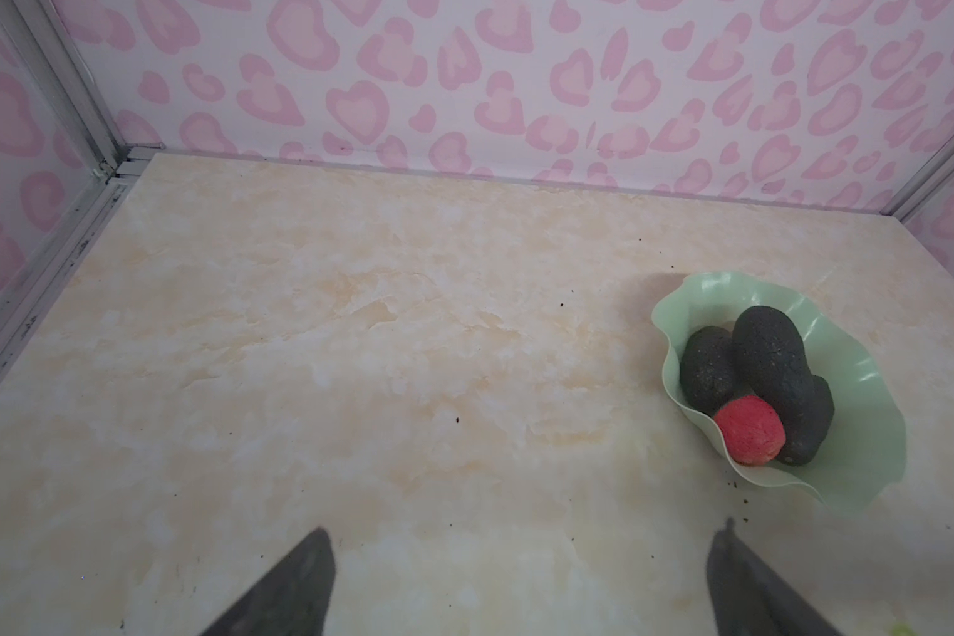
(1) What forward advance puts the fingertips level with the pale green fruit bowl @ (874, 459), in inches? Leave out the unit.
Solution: 8.0
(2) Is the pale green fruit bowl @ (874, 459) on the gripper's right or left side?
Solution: right
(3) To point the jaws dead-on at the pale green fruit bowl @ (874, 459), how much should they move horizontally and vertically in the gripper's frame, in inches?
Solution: right 12.1 and down 6.9
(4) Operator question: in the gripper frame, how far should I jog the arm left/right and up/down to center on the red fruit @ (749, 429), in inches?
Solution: right 7.7 and down 5.9
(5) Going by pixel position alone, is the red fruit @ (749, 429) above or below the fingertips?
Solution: above
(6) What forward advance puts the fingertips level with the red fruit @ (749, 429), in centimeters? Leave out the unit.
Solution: 20.8
